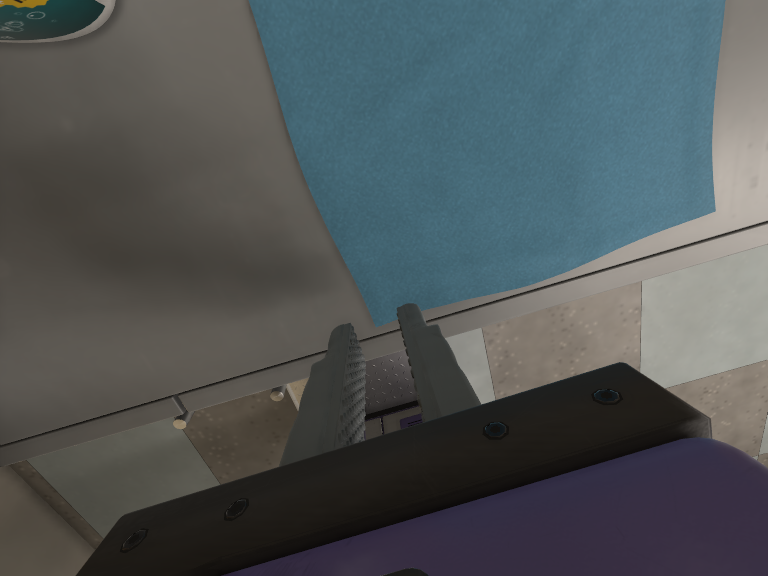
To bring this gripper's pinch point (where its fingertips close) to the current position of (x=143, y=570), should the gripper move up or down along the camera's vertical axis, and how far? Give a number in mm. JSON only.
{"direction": "down", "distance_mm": 23}

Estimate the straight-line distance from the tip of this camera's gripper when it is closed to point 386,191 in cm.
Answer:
8.6

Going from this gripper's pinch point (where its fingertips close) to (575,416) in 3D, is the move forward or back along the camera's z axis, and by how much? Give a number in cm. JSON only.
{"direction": "back", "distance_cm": 12.3}

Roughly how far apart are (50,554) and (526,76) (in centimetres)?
218.2

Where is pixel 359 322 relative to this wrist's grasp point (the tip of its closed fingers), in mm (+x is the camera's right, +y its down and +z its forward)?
(-15, -1, 58)

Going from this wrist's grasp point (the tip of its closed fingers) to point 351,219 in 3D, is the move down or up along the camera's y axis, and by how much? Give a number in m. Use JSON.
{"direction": "up", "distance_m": 0.066}

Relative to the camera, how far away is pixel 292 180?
0.666 ft

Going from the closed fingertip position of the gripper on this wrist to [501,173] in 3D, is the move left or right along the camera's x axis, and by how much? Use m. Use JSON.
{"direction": "right", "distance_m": 0.073}

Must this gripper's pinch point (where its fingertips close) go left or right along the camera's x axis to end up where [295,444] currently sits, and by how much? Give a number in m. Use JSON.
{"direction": "left", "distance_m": 0.023}

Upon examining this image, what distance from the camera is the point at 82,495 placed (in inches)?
56.25

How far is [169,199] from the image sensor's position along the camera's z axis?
7.92 inches

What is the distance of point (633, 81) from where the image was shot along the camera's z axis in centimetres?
19.8

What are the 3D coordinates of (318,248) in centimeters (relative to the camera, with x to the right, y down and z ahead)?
(-4.1, -2.5, 22.0)

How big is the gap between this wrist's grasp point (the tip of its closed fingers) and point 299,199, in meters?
0.094

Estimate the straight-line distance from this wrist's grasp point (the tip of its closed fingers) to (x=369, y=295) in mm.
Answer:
54

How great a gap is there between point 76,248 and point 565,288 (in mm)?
314

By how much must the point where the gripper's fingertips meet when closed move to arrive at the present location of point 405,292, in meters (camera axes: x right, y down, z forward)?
(0.016, -0.022, 0.051)

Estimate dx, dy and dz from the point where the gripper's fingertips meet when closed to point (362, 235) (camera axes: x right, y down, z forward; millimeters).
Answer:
(-12, -57, 34)

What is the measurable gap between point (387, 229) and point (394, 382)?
0.957 meters

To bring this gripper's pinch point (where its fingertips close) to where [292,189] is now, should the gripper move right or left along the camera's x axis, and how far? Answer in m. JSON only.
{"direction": "left", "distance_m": 0.052}
